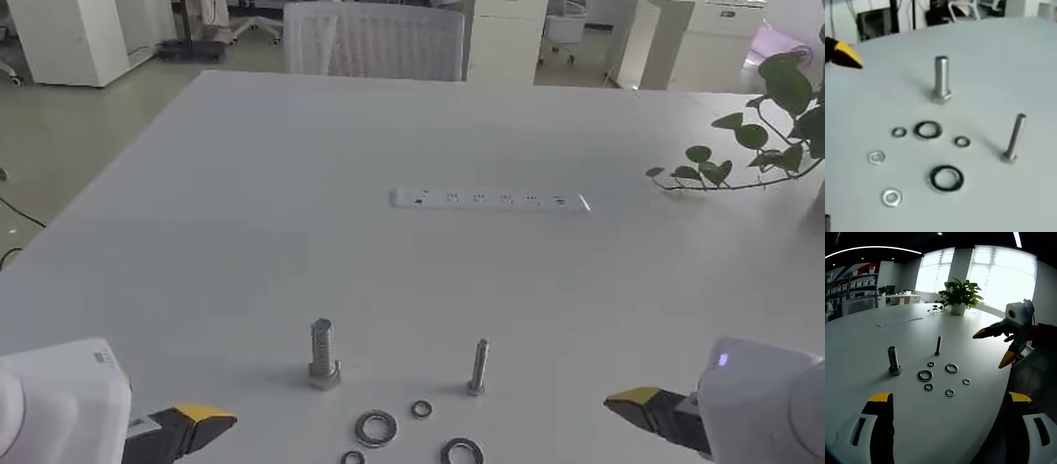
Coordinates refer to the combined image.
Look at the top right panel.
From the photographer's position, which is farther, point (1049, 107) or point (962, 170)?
point (1049, 107)

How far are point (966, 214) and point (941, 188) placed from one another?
0.036m

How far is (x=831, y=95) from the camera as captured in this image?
34.3cm

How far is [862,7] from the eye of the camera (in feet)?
5.752

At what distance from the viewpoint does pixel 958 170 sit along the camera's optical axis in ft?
0.726

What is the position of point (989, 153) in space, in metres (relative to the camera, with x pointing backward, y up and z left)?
(-0.242, -0.042, -0.054)

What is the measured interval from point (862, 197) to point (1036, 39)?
2.217 ft

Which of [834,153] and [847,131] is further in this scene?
[847,131]

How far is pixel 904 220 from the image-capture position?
17.6cm

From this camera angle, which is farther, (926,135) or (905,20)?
(905,20)

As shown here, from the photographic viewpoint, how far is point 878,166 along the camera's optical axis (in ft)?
0.739

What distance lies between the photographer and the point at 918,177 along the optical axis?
214mm

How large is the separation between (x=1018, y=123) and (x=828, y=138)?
0.749ft

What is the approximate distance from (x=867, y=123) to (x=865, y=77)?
0.482 feet

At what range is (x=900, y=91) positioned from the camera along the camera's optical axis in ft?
1.153

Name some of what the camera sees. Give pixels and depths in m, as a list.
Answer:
- washers (946, 177): 0.214 m

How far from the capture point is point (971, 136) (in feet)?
0.869

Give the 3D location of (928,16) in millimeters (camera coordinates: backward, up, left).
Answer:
(-2298, 1126, 141)
